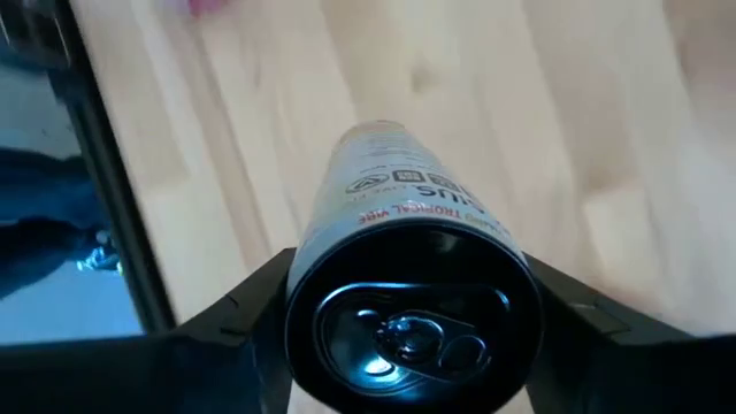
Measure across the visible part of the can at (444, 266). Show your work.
Real size ≈ 4.8 cm
Endpoints: (293, 265), (528, 267)
Size in pixels = √((528 − 293)² + (267 − 265)²) = 235 px
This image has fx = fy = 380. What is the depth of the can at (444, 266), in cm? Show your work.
Depth = focal length × real size / size in pixels = 380 × 4.8 / 235 = 7.8 cm
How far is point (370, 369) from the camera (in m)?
0.079
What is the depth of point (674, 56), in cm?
26.8
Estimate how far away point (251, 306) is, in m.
0.070
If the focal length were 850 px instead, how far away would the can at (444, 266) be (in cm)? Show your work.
Depth = focal length × real size / size in pixels = 850 × 4.8 / 235 = 17.4 cm
